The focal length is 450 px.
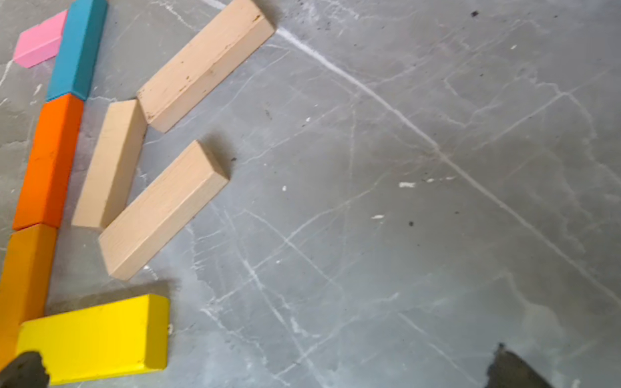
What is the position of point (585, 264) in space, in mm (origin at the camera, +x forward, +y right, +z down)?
(170, 91, 20)

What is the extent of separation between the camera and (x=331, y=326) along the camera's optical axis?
0.195m

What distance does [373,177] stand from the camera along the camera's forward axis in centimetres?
20.8

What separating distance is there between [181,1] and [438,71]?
19.7 centimetres

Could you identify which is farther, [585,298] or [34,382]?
[585,298]

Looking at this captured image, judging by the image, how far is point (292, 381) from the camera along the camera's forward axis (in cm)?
19.5

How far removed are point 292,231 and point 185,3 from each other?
0.621 feet

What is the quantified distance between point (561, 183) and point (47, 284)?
272 millimetres

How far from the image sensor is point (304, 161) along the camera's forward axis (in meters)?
0.224

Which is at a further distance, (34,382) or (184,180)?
(184,180)

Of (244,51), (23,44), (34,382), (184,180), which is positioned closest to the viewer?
(34,382)

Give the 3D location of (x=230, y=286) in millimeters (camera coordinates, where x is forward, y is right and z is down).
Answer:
(218, -39, 39)

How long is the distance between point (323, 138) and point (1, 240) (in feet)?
0.802

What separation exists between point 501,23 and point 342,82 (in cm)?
7.5

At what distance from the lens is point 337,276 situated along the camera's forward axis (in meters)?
0.201

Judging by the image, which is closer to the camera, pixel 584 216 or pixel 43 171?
pixel 584 216

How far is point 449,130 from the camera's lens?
0.201m

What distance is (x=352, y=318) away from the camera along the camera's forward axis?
0.193 meters

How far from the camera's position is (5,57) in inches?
15.37

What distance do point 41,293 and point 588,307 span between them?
0.268 metres

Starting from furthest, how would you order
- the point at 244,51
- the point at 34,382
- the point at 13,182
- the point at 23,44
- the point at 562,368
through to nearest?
the point at 23,44, the point at 13,182, the point at 244,51, the point at 562,368, the point at 34,382

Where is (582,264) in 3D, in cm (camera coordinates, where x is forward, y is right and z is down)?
(17.0, 9.0, 2.0)

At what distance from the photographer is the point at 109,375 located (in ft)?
0.697
